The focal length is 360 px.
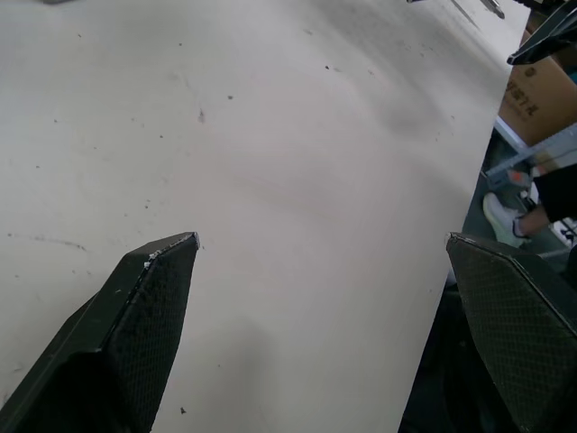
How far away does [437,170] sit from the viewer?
215mm

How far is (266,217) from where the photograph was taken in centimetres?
14.4

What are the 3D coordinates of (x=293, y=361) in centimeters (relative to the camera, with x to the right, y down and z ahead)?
(0.1, 5.2, 12.5)

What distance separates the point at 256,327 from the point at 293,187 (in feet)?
0.206

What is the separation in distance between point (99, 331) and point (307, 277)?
3.70 inches

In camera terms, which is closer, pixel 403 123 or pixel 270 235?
pixel 270 235

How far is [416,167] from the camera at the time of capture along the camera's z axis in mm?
206

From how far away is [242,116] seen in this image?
0.520 feet

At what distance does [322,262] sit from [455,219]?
0.100 metres

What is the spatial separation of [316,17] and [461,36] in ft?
0.574

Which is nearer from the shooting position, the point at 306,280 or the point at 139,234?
the point at 139,234

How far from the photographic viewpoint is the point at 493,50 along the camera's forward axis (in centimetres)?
34.4

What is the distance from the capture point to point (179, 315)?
0.280 feet

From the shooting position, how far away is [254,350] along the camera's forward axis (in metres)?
0.119

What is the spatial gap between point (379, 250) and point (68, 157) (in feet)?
0.429

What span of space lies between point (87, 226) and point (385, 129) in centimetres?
16.1

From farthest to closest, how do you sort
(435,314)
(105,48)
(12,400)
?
(435,314) > (105,48) > (12,400)

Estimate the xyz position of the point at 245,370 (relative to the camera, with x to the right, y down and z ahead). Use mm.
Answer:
(-14, 50, 114)

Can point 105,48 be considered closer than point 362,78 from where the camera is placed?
Yes

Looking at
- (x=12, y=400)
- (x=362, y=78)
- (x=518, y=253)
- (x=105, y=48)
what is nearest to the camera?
(x=12, y=400)

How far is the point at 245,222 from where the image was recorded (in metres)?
0.138

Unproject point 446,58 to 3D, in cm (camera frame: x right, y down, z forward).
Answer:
(12.6, -12.6, 28.5)

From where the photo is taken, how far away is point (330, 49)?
0.211 m
